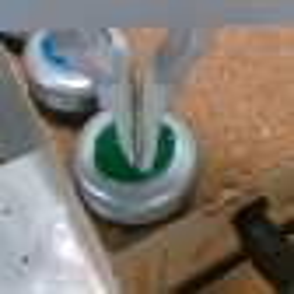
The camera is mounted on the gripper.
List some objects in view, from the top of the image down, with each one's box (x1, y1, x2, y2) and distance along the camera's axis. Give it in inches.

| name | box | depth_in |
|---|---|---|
| silver green round tin | [24, 28, 130, 116] | 8.5 |
| wooden box | [4, 52, 294, 294] | 11.1 |
| silver green round tin | [74, 112, 200, 224] | 7.2 |
| black handle | [234, 196, 294, 294] | 10.4 |

